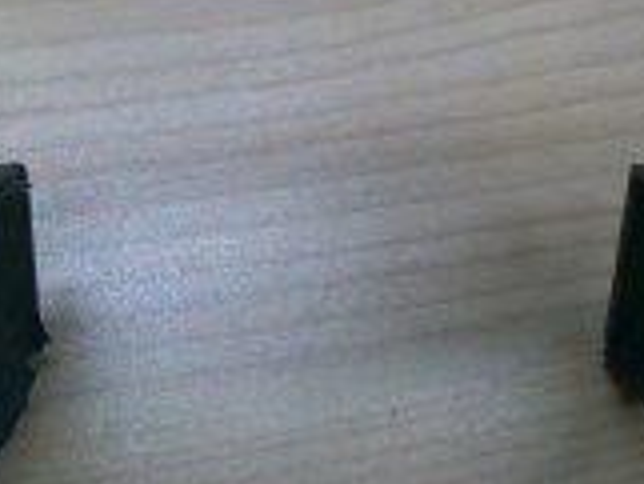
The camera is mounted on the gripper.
relative depth the surface at column 222, row 10 wrt the surface at column 238, row 442 - 1.0 inches
sensor-to-surface at column 482, row 346 distance - 4.3 inches
Euclidean distance the surface at column 222, row 10 to the surface at column 286, row 414 - 2.4 inches
